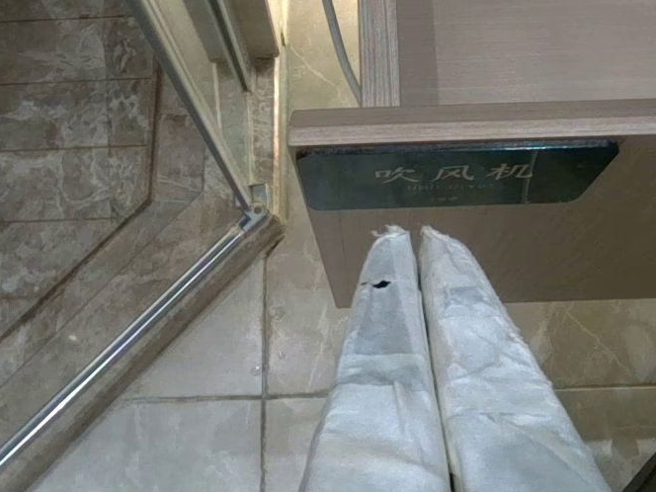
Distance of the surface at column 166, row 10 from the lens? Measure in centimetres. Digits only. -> 37.4
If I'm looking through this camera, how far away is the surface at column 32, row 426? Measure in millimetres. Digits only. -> 550
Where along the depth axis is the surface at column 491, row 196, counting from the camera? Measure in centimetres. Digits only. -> 21.4
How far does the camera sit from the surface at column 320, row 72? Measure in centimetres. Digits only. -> 70.0
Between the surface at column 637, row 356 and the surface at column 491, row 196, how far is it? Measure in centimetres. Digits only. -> 45.8
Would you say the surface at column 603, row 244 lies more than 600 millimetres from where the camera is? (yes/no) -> No
